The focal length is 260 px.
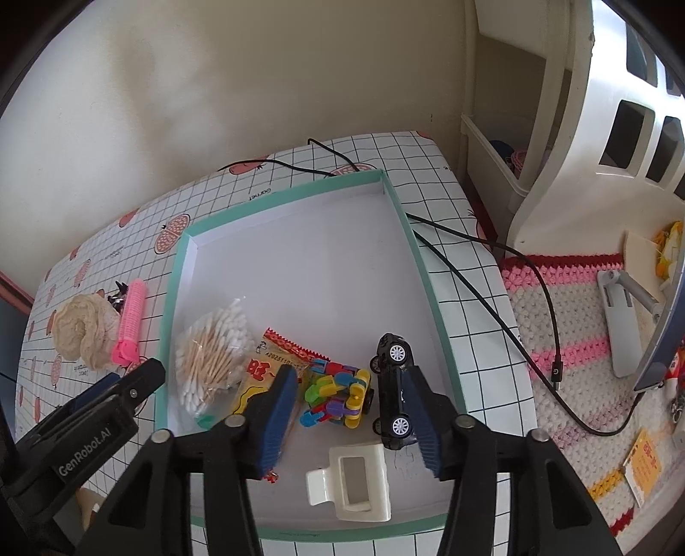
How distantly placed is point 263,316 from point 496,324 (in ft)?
0.633

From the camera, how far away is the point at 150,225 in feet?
1.095

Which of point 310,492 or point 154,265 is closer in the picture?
point 310,492

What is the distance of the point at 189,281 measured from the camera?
0.816 ft

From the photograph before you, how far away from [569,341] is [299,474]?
0.821 feet

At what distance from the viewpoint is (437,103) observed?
324 millimetres

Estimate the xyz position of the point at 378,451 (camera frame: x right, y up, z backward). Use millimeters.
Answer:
(17, -85, -131)

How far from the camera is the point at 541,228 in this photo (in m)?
0.172

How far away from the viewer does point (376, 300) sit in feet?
0.674

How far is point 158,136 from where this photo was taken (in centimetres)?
31.9

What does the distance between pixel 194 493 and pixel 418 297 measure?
0.840ft

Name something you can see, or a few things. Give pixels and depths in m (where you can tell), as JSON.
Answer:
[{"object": "white chair", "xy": [600, 128]}, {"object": "pink hair roller", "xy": [130, 321], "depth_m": 0.223}, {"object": "grey stand", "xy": [620, 316]}, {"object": "black toy car", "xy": [394, 385], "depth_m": 0.146}, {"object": "teal-rimmed white box", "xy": [188, 239], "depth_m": 0.254}, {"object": "pink-and-white crocheted mat", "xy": [590, 324]}]

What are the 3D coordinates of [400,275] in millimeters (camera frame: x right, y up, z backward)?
(43, 22, -211)

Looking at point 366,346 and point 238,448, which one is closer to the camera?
point 238,448

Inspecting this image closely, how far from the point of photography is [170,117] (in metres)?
0.294

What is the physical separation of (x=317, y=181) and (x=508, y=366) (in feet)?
0.775

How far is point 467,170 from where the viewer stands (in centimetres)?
40.4

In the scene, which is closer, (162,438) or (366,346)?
(162,438)
